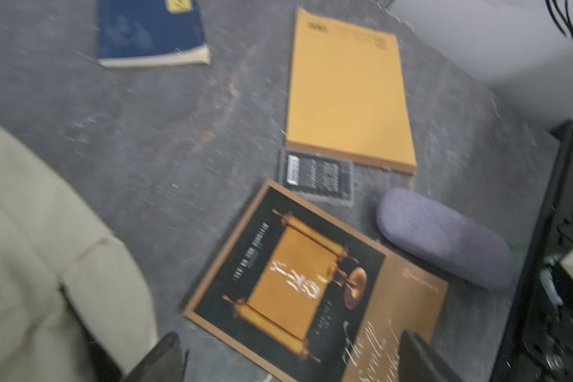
Measure how far the lavender pencil case at [446, 237] is from the gripper's fingertips. (Unit: centimeters)
Answer:
Around 29.2 centimetres to the lavender pencil case at [446, 237].
Quick one: lateral offset from the jaws to the small dark packet at [319, 174] in centimeters?
Answer:
I'd say 3.1 centimetres right.
For alignment with the dark brown scroll book at [313, 294], what lateral step should the arm take in centimeters?
Answer:
It comes to 2.0 centimetres right.
